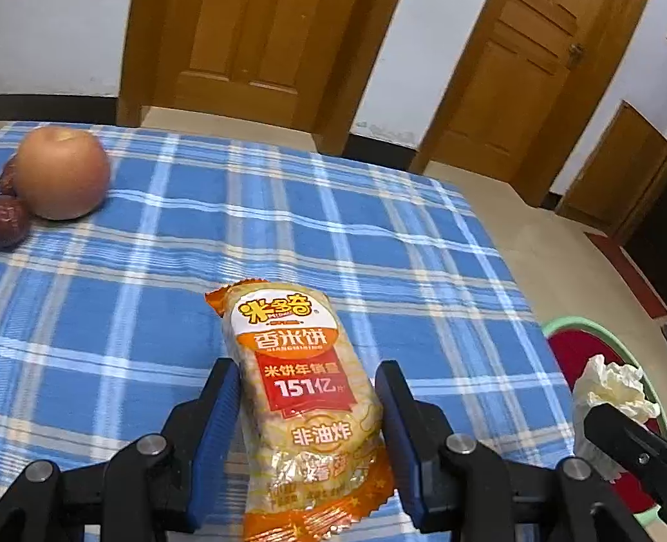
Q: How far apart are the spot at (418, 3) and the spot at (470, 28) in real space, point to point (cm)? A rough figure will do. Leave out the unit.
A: 27
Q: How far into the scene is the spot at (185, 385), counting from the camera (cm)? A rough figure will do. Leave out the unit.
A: 19
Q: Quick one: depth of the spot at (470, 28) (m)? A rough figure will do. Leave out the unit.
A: 1.36
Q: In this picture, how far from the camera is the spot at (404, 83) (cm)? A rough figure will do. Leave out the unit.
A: 151
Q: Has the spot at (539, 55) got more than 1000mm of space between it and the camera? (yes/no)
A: Yes
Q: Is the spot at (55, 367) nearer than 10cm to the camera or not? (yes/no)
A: No
